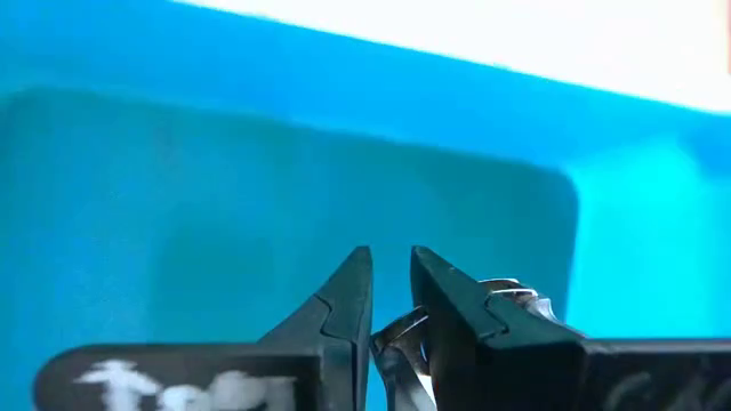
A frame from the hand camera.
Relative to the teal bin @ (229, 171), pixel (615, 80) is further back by 2.5 centimetres.
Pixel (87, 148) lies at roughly 13.6 centimetres from the camera.
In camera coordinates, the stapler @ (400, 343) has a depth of 9.3 centimetres.
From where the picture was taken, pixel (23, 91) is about 13.2 centimetres away.
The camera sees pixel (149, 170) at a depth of 13.9 centimetres.
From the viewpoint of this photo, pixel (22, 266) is 13.3 centimetres away.
